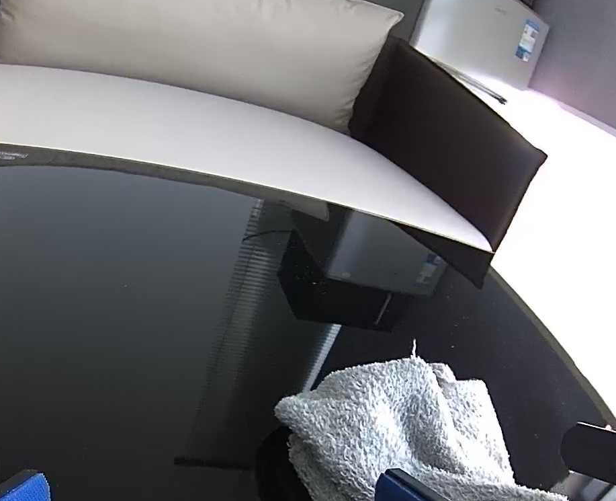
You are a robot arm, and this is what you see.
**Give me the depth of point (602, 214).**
1.211m

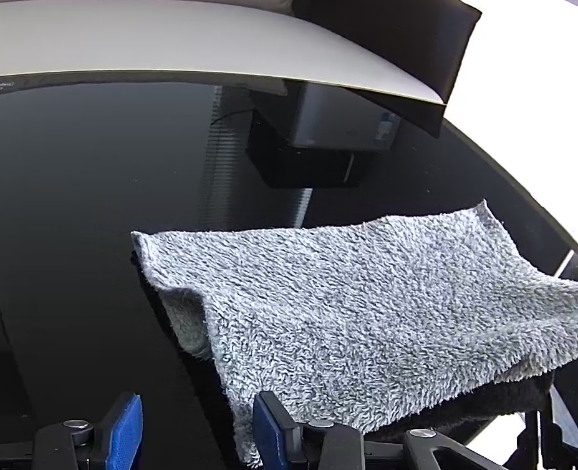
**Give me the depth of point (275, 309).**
0.205m

